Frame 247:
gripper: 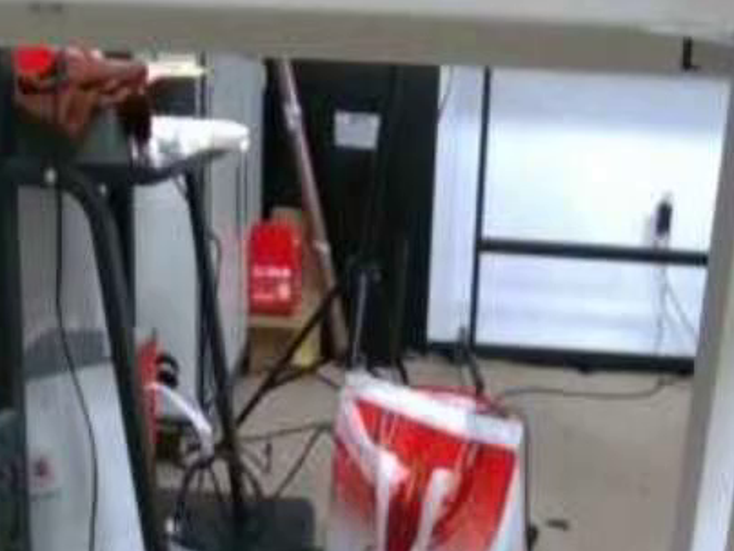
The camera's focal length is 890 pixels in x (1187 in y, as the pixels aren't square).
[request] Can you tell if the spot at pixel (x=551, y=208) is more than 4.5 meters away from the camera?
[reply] No.
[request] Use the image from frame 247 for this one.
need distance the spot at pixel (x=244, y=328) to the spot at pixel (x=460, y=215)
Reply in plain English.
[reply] It comes to 0.80 meters.
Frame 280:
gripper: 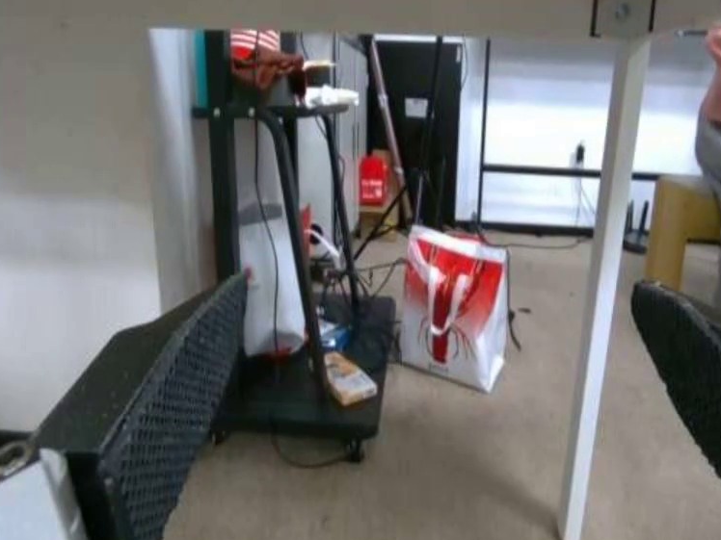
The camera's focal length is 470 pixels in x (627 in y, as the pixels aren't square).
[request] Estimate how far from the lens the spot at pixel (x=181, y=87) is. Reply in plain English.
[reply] About 1.01 meters.
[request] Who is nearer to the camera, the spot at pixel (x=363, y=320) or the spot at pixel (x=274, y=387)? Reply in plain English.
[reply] The spot at pixel (x=274, y=387) sits closer.
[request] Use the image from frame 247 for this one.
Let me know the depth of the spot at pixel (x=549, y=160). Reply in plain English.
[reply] It's roughly 2.98 meters from the lens.
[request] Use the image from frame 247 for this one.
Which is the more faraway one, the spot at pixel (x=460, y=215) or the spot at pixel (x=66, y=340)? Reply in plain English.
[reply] I think the spot at pixel (x=460, y=215).
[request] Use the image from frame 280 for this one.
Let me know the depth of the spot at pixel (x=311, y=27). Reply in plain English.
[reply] Roughly 0.71 meters.
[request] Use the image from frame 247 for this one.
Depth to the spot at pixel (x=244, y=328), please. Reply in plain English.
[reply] Looks like 2.57 meters.
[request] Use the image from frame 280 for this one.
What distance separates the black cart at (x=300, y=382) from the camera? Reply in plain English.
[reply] Estimated at 1.18 meters.
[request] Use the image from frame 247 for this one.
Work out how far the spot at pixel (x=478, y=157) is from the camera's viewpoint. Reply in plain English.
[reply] I'd say 2.86 meters.
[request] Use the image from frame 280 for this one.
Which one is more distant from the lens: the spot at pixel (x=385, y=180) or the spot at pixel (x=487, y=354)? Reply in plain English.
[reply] The spot at pixel (x=385, y=180) is more distant.
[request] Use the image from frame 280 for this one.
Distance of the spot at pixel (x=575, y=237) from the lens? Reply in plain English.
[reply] Roughly 2.81 meters from the viewpoint.
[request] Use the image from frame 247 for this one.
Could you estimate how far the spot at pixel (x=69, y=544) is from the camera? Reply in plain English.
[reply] About 1.12 meters from the camera.
